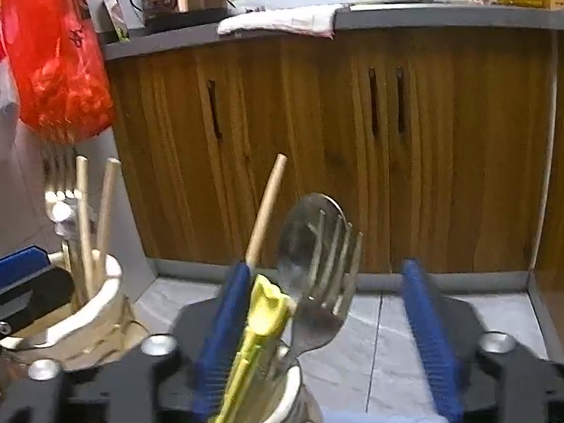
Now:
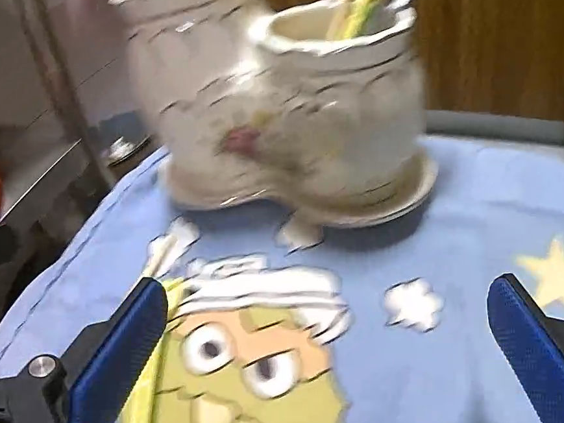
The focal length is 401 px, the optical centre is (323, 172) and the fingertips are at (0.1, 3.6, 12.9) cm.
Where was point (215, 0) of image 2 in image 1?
[80, 354]
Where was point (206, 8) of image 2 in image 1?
[72, 361]
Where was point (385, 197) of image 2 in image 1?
out of view
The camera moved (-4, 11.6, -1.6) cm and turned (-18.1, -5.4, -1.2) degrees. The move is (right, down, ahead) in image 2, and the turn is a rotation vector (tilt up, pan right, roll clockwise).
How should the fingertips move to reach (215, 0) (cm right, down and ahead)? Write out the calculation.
Match in image 1: (80, 354)
Lens distortion: too large to triangulate
Estimated depth ≈ 18.3 cm
Right of the camera ≈ -5.4 cm
Down from the camera ≈ -8.6 cm
From the fingertips = (right, down, depth) - fingertips = (-5.4, -8.6, 18.3) - (0.1, 3.6, 12.9) = (-5.5, -12.2, 5.4) cm
Between the fingers? no
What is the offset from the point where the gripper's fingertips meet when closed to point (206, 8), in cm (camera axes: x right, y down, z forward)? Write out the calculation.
Match in image 1: (72, 361)
Lens distortion: too large to triangulate
Estimated depth ≈ 18.2 cm
Right of the camera ≈ -5.9 cm
Down from the camera ≈ -8.2 cm
From the fingertips = (right, down, depth) - fingertips = (-5.9, -8.2, 18.2) - (0.1, 3.6, 12.9) = (-6.0, -11.8, 5.3) cm
Between the fingers? no
